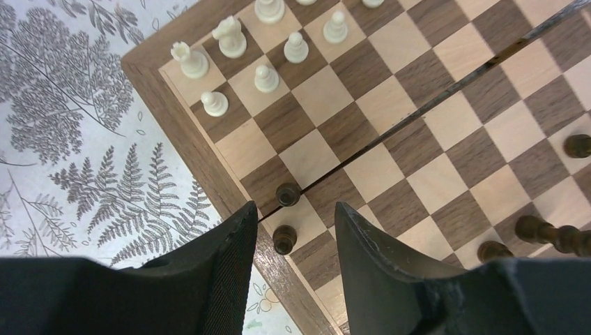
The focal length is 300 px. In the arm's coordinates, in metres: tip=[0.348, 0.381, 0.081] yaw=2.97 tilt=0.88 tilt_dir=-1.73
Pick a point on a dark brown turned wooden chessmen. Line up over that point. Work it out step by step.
Dark brown turned wooden chessmen: at (284, 234)
Where the gripper would land: (298, 199)
Offset right in the picture ≈ -0.010 m
Offset up in the picture ≈ -0.021 m
Picture right, in the arm's axes = (cos(yaw), sin(yaw)) = (cos(2.97), sin(2.97)) = (-0.985, 0.171)
Picture up, in the arm's axes = (-sin(yaw), cos(yaw)) = (-0.171, -0.985)
Move = offset right × picture right + offset up × picture up = -0.010 × (-0.985, 0.171) + (-0.021) × (-0.171, -0.985) = (0.013, 0.019) m
New position = tip + move = (0.348, 0.381) + (0.013, 0.019) = (0.361, 0.400) m
Distance to move = √(0.013² + 0.019²) = 0.023 m
Lined up before the move (within 0.02 m)? 0.023 ≥ 0.02, so no
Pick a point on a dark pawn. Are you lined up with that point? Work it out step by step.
Dark pawn: at (577, 143)
Where the gripper would land: (298, 199)
Offset right in the picture ≈ 0.177 m
Offset up in the picture ≈ 0.036 m
Picture right, in the arm's axes = (cos(yaw), sin(yaw)) = (cos(2.97), sin(2.97)) = (-0.985, 0.171)
Picture up, in the arm's axes = (-sin(yaw), cos(yaw)) = (-0.171, -0.985)
Move = offset right × picture right + offset up × picture up = 0.177 × (-0.985, 0.171) + 0.036 × (-0.171, -0.985) = (-0.181, -0.005) m
New position = tip + move = (0.348, 0.381) + (-0.181, -0.005) = (0.167, 0.376) m
Distance to move = √((-0.181)² + (-0.005)²) = 0.181 m
Lined up (within 0.02 m)? 0.181 ≥ 0.02, so no
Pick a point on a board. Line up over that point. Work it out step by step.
Board: at (472, 169)
Where the gripper would land: (298, 199)
Offset right in the picture ≈ 0.114 m
Offset up in the picture ≈ 0.019 m
Picture right, in the arm's axes = (cos(yaw), sin(yaw)) = (cos(2.97), sin(2.97)) = (-0.985, 0.171)
Picture up, in the arm's axes = (-sin(yaw), cos(yaw)) = (-0.171, -0.985)
Move = offset right × picture right + offset up × picture up = 0.114 × (-0.985, 0.171) + 0.019 × (-0.171, -0.985) = (-0.116, 0.001) m
New position = tip + move = (0.348, 0.381) + (-0.116, 0.001) = (0.232, 0.382) m
Distance to move = √((-0.116)² + 0.001²) = 0.116 m
Lined up before the move (within 0.02 m)? 0.116 ≥ 0.02, so no
